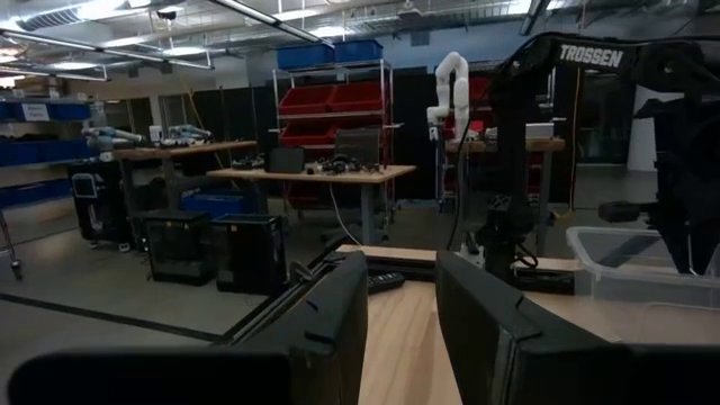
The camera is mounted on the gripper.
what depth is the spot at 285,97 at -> 3.75 meters
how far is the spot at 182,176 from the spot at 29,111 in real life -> 2.54 meters
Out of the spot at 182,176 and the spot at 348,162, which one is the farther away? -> the spot at 182,176
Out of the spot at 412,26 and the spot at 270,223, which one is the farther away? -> the spot at 412,26
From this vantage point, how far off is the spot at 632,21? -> 4.45 meters
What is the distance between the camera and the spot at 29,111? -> 4.41 meters
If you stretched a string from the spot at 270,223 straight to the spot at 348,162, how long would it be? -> 0.82 meters
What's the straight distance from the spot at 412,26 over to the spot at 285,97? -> 2.27 meters
